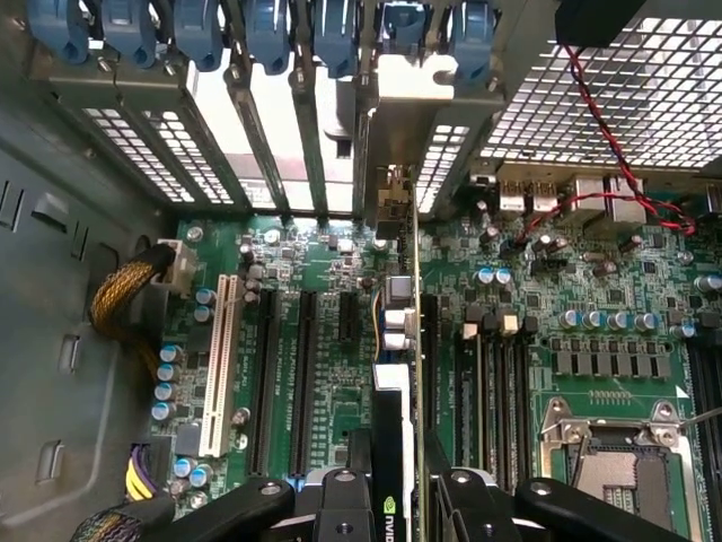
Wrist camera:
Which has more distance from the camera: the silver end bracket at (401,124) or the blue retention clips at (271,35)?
silver end bracket
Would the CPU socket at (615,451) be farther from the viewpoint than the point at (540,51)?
yes
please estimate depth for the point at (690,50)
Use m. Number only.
0.142
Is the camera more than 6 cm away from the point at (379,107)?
yes
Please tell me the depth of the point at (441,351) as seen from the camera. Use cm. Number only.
22.9
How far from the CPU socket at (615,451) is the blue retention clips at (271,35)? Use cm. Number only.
23.6
